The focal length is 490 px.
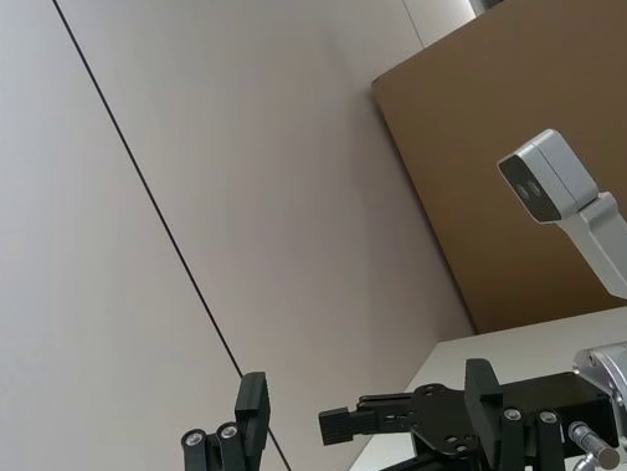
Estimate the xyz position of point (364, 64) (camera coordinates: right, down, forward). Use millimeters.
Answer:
(103, -346, 973)

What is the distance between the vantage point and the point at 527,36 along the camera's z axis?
71.7 centimetres

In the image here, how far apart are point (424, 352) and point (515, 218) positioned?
0.286 m

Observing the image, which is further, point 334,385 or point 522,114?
point 522,114

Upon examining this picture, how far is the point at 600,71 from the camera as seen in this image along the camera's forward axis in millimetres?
681

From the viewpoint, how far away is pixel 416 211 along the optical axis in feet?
3.218

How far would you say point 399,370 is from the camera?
0.800 m

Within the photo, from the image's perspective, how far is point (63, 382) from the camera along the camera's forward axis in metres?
0.433

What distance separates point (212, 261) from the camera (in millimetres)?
584

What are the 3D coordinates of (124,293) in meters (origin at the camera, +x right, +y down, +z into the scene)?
(-0.185, 0.057, 0.495)

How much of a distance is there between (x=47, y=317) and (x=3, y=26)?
276 mm

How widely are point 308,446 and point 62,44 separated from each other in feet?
1.743

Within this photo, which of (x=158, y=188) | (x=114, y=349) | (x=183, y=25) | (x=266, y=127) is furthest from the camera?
(x=266, y=127)

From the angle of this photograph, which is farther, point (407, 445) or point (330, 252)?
point (330, 252)

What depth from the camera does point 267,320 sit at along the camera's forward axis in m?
0.621

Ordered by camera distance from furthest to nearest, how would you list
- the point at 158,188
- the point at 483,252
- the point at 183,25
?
1. the point at 483,252
2. the point at 183,25
3. the point at 158,188

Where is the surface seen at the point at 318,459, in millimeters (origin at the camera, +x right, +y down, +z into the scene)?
(7, 279, 619)

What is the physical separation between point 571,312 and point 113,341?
73.5 cm

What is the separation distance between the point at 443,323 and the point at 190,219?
0.575 metres

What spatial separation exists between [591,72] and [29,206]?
2.420 feet

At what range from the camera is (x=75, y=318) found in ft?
1.490

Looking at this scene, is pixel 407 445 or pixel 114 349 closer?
pixel 114 349

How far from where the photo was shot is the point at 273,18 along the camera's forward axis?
2.558 feet
